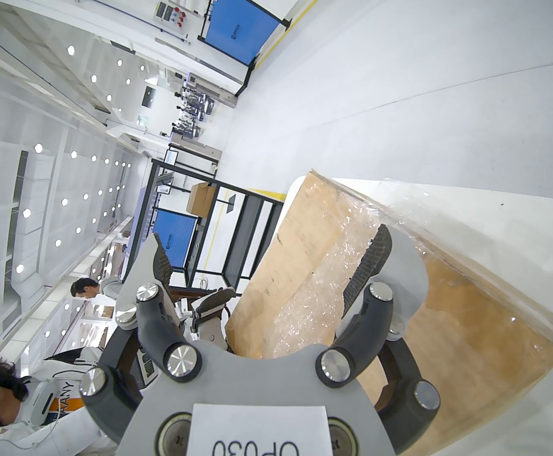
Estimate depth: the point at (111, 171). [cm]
It's 512.1 centimetres away.
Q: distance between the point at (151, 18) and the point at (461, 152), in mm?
I get 4174 millimetres.
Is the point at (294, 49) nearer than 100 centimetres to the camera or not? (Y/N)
N
